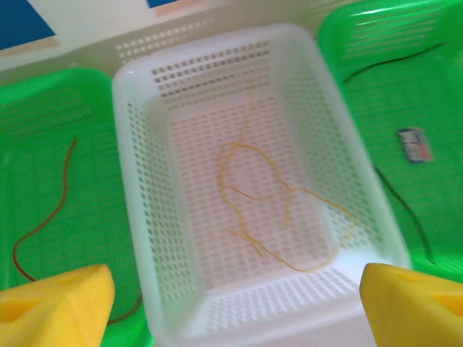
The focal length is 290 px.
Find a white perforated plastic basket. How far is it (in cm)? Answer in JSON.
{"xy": [145, 217], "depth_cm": 31.2}
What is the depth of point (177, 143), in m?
0.44
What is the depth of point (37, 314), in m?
0.07
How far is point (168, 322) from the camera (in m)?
0.28
